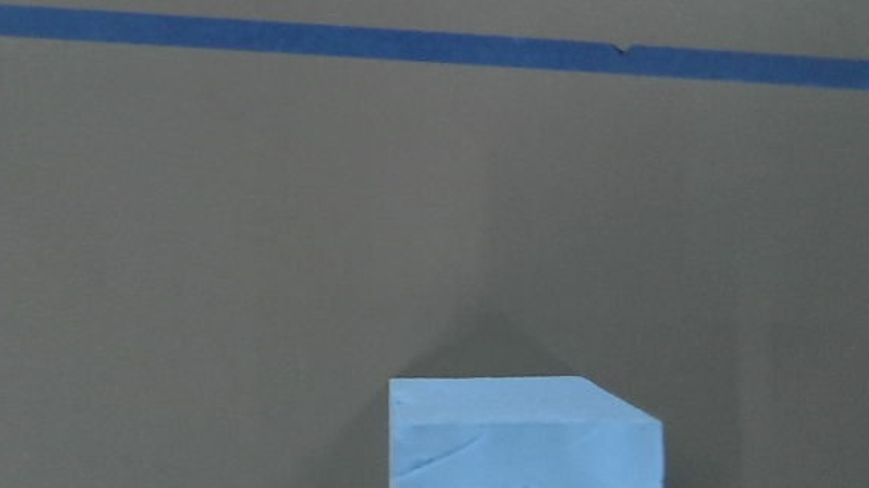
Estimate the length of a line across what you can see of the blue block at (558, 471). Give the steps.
Real span: about 6.0 cm
Edges: (390, 471), (662, 471)
Span in the image = 662 - 390 = 272 px
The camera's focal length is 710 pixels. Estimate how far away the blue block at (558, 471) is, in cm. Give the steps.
Depth = focal length * real span / span in the image = 710 * 6.0 / 272 = 15.7 cm
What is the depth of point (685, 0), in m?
0.23
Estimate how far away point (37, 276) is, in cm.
21.5
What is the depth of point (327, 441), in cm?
21.5
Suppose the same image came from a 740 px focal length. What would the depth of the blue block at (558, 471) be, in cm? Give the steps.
Depth = focal length * real span / span in the image = 740 * 6.0 / 272 = 16.3 cm
